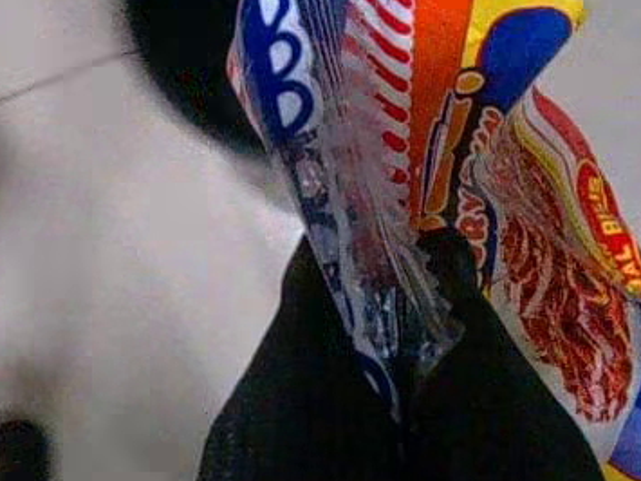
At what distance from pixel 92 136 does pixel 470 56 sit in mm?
632

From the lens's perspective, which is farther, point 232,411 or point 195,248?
point 195,248

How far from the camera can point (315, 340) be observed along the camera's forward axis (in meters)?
0.065

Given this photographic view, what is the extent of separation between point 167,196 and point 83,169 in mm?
86

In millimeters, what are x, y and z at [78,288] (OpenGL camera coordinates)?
(-223, -44, -682)

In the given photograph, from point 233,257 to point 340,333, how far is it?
2.051 feet

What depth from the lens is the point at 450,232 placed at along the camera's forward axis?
0.095 m

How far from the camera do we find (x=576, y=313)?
0.135 meters

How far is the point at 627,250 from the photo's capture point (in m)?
0.176

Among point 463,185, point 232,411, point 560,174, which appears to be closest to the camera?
point 232,411

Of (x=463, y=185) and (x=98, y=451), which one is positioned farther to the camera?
(x=98, y=451)

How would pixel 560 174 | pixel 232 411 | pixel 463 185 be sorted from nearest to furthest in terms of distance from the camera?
1. pixel 232 411
2. pixel 463 185
3. pixel 560 174

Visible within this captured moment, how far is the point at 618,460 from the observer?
131 millimetres

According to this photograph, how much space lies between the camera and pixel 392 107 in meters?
0.102

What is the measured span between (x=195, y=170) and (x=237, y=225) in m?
0.066

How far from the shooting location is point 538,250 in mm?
143

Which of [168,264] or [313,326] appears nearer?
[313,326]

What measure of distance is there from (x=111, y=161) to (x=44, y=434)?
253 millimetres

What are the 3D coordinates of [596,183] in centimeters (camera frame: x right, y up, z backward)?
(7.0, 1.4, -18.5)

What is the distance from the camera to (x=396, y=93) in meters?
0.103

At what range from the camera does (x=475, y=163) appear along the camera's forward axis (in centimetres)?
13.4

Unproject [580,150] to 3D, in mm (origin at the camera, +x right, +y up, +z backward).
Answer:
(66, 23, -187)

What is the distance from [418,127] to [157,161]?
61.8cm
